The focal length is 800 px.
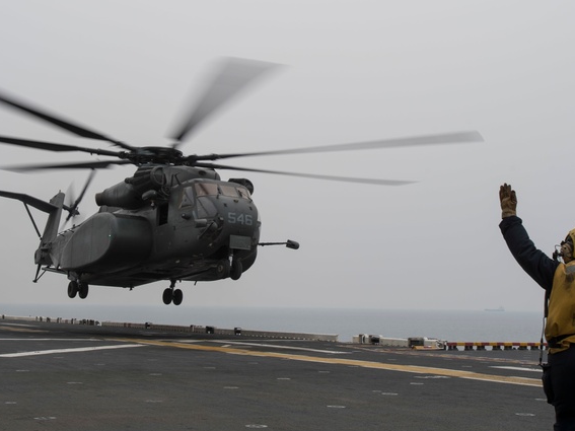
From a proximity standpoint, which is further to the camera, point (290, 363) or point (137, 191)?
point (137, 191)

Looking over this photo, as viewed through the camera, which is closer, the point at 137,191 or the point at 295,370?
the point at 295,370

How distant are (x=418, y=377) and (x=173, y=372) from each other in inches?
199

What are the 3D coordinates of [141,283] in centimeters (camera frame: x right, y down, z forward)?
(-558, 259, 3051)

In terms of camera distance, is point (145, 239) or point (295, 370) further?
point (145, 239)

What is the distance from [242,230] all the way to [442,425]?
15087 mm

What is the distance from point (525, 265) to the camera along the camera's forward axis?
20.0 feet

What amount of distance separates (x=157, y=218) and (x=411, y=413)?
16661mm

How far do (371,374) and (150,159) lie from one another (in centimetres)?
1240

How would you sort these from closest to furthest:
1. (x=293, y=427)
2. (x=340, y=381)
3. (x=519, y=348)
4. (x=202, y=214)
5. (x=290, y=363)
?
(x=293, y=427)
(x=340, y=381)
(x=290, y=363)
(x=202, y=214)
(x=519, y=348)

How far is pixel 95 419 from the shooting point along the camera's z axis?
10.6 meters

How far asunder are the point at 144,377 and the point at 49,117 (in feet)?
24.2

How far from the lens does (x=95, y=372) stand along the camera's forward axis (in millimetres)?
16565

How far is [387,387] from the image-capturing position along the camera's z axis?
14.6 meters

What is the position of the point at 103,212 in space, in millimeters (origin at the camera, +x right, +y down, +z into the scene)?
(-6502, -109, 28102)

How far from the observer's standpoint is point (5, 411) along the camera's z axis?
11116 millimetres

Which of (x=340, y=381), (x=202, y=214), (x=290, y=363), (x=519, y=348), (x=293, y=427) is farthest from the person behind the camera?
(x=519, y=348)

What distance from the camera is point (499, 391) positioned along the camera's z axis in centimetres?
1420

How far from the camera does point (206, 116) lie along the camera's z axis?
22.3m

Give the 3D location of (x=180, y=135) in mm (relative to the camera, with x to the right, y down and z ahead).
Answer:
(-3335, -2481, 24519)

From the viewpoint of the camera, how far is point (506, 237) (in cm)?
619

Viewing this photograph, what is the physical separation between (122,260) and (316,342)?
864cm

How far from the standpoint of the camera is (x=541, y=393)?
14.0 metres
